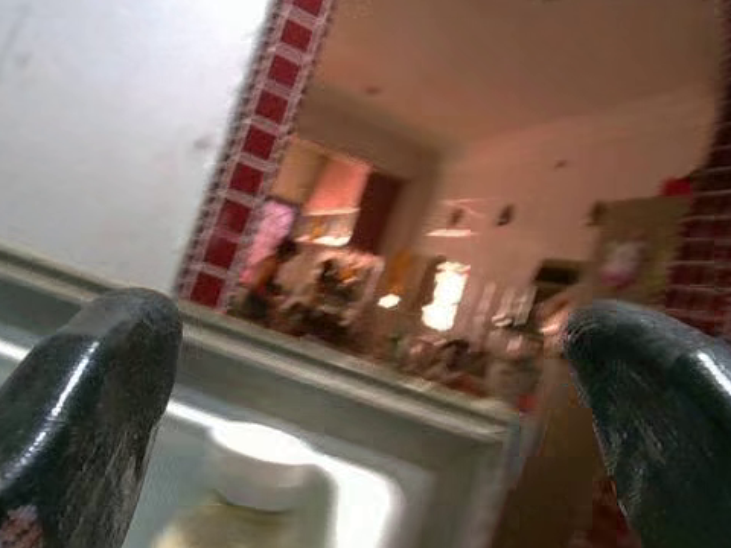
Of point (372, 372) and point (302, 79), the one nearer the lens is point (372, 372).
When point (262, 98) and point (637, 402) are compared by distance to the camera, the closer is point (637, 402).
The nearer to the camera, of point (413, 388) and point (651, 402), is point (651, 402).
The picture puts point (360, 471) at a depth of 20.1 centimetres.
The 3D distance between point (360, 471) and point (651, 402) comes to 13.6 centimetres.
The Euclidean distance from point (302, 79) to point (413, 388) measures 67.8 centimetres.
